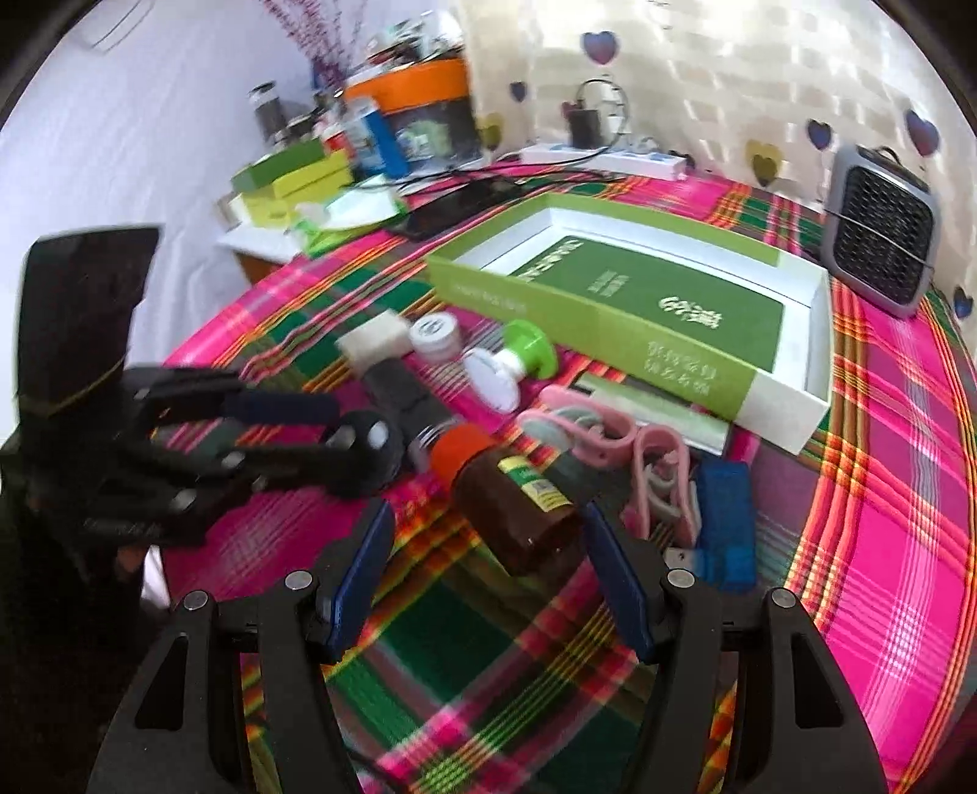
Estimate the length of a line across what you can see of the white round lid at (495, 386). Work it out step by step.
Real size ≈ 3.5 cm
Endpoints: (465, 352), (515, 409)
Size in pixels = √((515 - 465)² + (409 - 352)²) = 76 px
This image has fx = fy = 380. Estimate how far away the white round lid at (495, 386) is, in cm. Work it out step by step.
Depth = focal length × real size / size in pixels = 380 × 3.5 / 76 = 17.5 cm
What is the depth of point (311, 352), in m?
0.248
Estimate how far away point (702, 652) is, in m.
0.049
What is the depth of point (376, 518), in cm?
9.9
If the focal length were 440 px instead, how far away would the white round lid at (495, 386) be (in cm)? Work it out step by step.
Depth = focal length × real size / size in pixels = 440 × 3.5 / 76 = 20.3 cm
